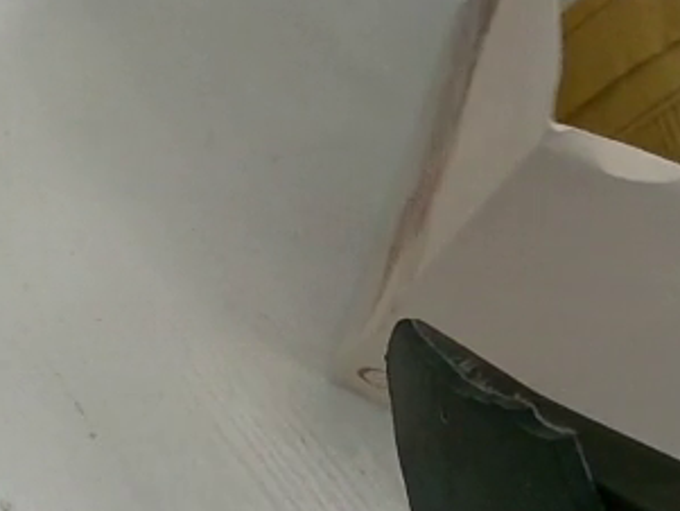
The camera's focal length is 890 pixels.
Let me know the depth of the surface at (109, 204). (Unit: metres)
0.413
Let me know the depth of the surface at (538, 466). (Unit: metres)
0.092
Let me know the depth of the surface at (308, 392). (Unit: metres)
0.401
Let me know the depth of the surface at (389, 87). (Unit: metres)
0.450
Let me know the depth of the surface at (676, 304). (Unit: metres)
0.195
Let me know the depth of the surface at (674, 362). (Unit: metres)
0.226
